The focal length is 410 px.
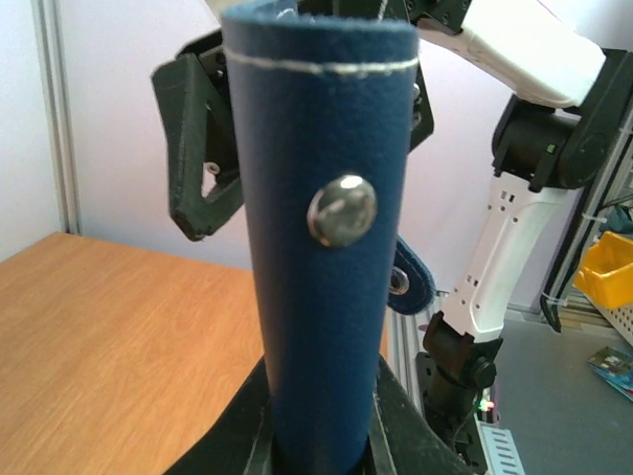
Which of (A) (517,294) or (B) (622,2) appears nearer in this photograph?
(B) (622,2)

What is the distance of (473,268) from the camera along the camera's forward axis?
18.27 inches

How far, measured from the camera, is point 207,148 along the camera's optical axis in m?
0.183

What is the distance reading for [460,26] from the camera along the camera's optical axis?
26.9 cm

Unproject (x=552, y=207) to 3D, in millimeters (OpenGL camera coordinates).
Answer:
(240, 30, -411)

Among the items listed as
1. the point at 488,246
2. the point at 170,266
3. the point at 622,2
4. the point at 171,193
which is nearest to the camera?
the point at 171,193

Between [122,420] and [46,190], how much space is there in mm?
546

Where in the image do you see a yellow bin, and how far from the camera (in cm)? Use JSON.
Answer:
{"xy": [615, 280], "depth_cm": 72.7}

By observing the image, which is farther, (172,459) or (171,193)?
(172,459)

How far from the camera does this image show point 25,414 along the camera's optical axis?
0.477 metres

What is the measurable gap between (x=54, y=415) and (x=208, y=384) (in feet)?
0.584

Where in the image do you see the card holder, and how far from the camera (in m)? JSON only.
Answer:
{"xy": [322, 244], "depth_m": 0.039}

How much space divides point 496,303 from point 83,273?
2.252 ft

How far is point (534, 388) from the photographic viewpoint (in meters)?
0.634

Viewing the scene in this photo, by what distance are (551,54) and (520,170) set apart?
0.117m

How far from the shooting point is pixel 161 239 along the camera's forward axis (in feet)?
2.877

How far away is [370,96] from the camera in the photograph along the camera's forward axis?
3.3cm

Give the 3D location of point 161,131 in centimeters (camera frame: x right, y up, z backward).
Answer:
(-29.7, 20.4, -78.1)

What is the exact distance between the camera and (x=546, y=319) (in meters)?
0.794
